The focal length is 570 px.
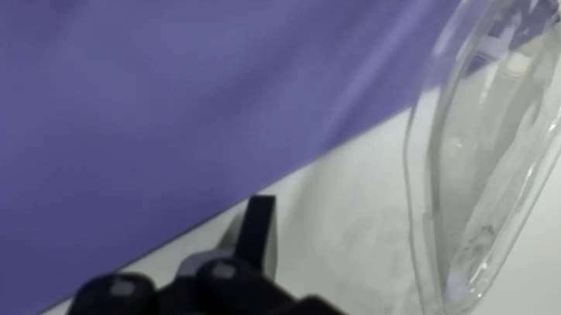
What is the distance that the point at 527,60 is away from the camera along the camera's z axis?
0.26 meters

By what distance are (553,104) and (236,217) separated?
0.19 m

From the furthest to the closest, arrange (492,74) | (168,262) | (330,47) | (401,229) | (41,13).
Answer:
(492,74)
(401,229)
(330,47)
(168,262)
(41,13)

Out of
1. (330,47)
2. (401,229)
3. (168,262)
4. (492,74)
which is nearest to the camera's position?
(168,262)

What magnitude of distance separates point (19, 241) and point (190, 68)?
5.8 centimetres

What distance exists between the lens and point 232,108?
0.16 meters

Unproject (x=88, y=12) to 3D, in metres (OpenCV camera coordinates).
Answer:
(-0.044, -0.033, 0.135)

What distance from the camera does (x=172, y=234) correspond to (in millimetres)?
153

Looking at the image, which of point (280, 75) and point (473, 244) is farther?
point (473, 244)

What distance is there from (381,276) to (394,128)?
0.179 ft

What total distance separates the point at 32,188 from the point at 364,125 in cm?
10.6

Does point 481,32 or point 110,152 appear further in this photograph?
point 481,32

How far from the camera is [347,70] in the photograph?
186mm

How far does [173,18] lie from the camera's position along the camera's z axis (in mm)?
147

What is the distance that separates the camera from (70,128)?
134 mm

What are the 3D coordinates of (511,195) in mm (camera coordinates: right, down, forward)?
(107, 18, 257)

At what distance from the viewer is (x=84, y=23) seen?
0.441ft

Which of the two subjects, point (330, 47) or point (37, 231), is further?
point (330, 47)

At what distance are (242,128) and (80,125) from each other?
0.04m

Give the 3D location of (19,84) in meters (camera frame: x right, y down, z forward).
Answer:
(-0.056, -0.016, 0.127)

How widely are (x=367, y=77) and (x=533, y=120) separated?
4.60 inches

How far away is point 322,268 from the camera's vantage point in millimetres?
187

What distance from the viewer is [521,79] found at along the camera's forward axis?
0.833ft
